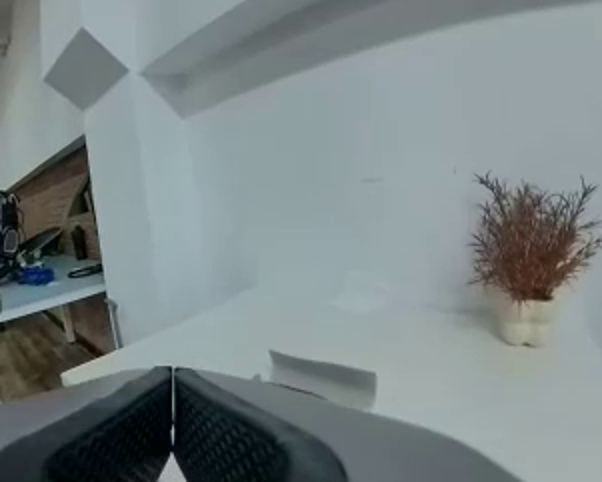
Report the point-to-point distance between the spot at column 267, row 359 and the case at column 327, row 379. Report lengths in centimetres.
15.9
ok so the case at column 327, row 379 and the spot at column 267, row 359, which one is further away from the camera in this shot
spot at column 267, row 359
Out of the spot at column 109, row 81 and the spot at column 45, row 247, which one is the farther away?
spot at column 45, row 247
Which is farther from the spot the photo was taken from, the spot at column 81, row 377 or the spot at column 101, row 205?
spot at column 101, row 205
Report the point-to-point distance between the spot at column 95, row 329 and the spot at column 173, row 21. Report lengths in centimetres.
184.9
From this vantage point, how far off is the spot at column 173, row 21, in centimetres?
66.2
please estimate depth for the spot at column 95, row 329
Report lengths in centimetres.
162.3
What's the straight distance from the spot at column 109, row 81 over to the spot at column 101, row 205, in centimetres?
47.8
